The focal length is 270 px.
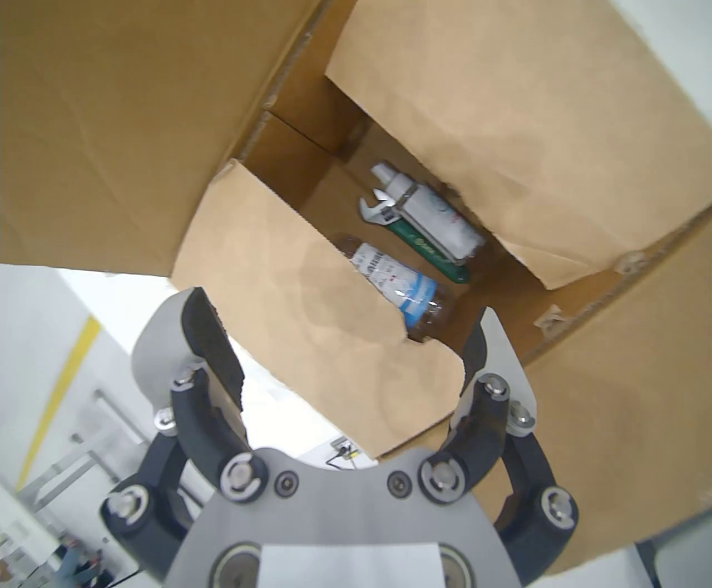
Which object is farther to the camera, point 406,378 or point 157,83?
point 406,378

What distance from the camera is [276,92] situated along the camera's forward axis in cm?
16.4

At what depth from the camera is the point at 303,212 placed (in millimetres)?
319

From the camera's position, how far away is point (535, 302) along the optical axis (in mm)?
199

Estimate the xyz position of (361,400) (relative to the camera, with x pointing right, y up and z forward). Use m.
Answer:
(0.012, -0.081, 0.205)

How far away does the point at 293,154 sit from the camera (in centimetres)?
22.7

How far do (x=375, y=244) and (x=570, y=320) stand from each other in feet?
0.664

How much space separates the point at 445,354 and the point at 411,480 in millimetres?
134

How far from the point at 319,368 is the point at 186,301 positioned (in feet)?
0.415

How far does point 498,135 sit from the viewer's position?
157mm

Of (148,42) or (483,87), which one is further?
(483,87)

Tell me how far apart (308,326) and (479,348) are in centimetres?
12.2

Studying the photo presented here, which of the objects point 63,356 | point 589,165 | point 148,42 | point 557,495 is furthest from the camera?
point 63,356

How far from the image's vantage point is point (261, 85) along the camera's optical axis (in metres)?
0.157

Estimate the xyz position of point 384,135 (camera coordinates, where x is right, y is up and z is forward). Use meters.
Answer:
(0.042, 0.174, 0.284)

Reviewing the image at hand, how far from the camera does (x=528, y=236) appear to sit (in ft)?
0.578

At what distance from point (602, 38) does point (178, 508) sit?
0.877 ft

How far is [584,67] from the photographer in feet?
0.411

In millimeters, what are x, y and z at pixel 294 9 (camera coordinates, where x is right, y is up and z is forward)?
(-28, 156, 133)

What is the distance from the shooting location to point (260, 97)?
16.1 cm

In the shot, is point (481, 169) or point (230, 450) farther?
point (481, 169)

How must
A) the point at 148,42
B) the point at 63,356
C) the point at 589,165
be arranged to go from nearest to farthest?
the point at 148,42, the point at 589,165, the point at 63,356

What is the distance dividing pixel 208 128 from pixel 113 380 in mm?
1954
